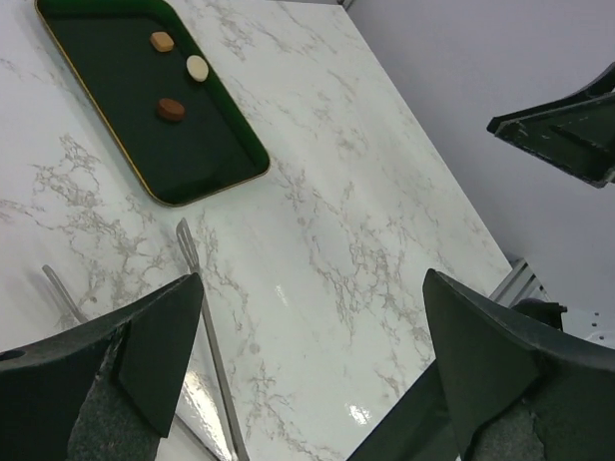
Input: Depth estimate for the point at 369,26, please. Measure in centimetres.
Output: Its depth is about 89.8cm.
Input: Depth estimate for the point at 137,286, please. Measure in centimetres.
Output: Its depth is about 41.4cm.
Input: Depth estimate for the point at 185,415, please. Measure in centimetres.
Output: Its depth is about 38.9cm.
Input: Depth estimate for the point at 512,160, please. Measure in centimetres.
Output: Its depth is about 79.1cm.
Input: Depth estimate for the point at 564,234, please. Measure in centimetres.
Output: Its depth is about 77.9cm.
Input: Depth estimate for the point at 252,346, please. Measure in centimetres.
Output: Its depth is about 45.3cm.
